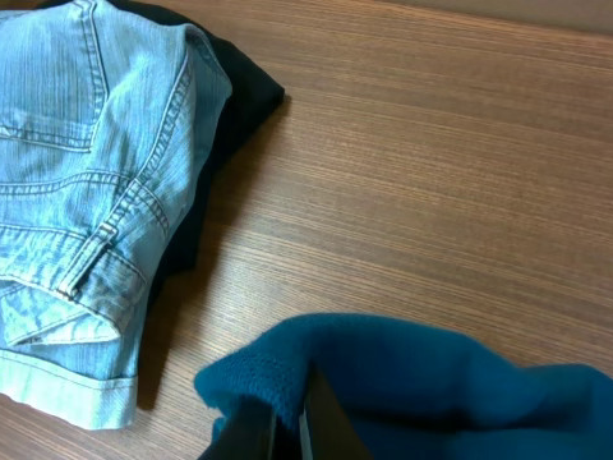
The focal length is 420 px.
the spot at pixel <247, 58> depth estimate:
36.1 cm.
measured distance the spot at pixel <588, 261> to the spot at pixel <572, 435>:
12.0 cm.
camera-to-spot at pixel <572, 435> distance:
22.8 cm.
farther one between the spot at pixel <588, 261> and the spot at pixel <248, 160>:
The spot at pixel <248, 160>.
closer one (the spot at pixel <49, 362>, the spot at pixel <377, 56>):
The spot at pixel <49, 362>.
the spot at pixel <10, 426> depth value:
31.9 cm.
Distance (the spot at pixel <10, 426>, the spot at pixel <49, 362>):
6.7 cm.
